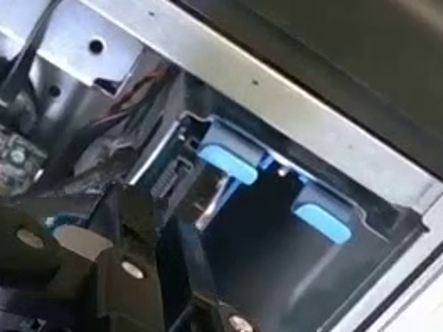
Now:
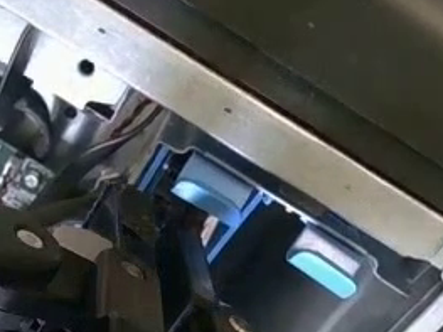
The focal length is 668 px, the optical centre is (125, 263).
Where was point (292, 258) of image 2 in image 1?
[296, 210]
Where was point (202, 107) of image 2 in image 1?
[232, 80]
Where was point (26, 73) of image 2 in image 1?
[39, 51]
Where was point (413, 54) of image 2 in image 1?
[406, 37]
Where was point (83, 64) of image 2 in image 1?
[93, 44]
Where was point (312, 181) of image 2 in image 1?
[321, 142]
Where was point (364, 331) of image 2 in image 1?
[349, 274]
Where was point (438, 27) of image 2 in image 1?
[425, 16]
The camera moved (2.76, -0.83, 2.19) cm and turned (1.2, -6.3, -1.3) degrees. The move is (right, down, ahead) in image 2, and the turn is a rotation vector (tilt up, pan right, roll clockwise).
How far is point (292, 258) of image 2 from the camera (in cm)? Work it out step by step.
In image 1: (296, 210)
Lens distortion: small
Corrected for the turn = (296, 210) rotated by (-1.2, 6.3, 1.3) degrees = (378, 227)
Shift in x = 378 - 292 = 86 px
Pixels from centre = 378 - 125 = 253 px
Depth = (focal length * move right - pixels from centre * move ahead) / shift = (668 * 2.76 - 253 * 2.19) / 86 = (1843.68 - 554.07) / 86 = 1289.61 / 86 = 15.0 cm
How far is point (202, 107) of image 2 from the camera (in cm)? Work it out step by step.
In image 1: (232, 80)
Lens distortion: small
Corrected for the turn = (232, 80) rotated by (-1.2, 6.3, 1.3) degrees = (312, 94)
Shift in x = 312 - 202 = 110 px
Pixels from centre = 312 - 125 = 187 px
Depth = (focal length * move right - pixels from centre * move ahead) / shift = (668 * 2.76 - 187 * 2.19) / 110 = (1843.68 - 409.53) / 110 = 1434.15 / 110 = 13.0 cm
